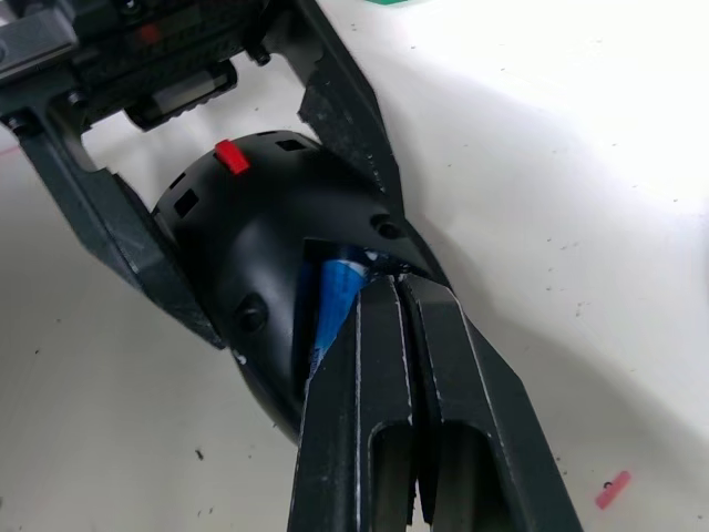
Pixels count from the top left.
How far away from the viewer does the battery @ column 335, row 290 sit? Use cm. Maybe 10.1cm.
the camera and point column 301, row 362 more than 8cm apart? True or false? True.
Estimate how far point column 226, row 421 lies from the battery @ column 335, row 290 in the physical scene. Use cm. Best guess: 4.4cm.
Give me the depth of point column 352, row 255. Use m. Point column 352, row 255 sits about 0.104m away.
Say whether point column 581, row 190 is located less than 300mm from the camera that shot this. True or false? True.
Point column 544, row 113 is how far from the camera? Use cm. I'd say 15.8cm.
